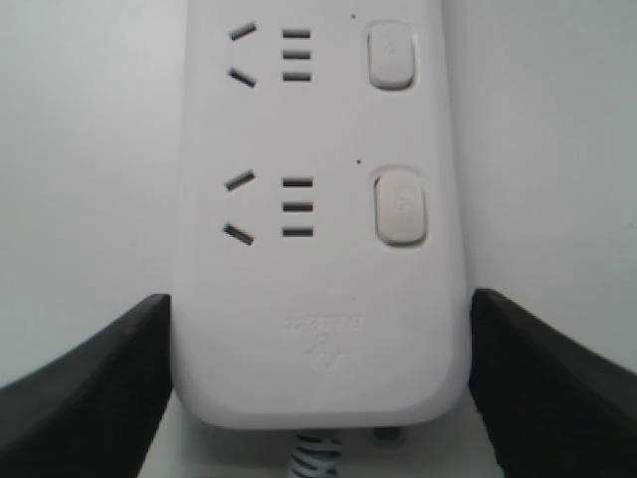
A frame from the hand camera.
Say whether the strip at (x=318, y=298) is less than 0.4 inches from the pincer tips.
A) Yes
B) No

B

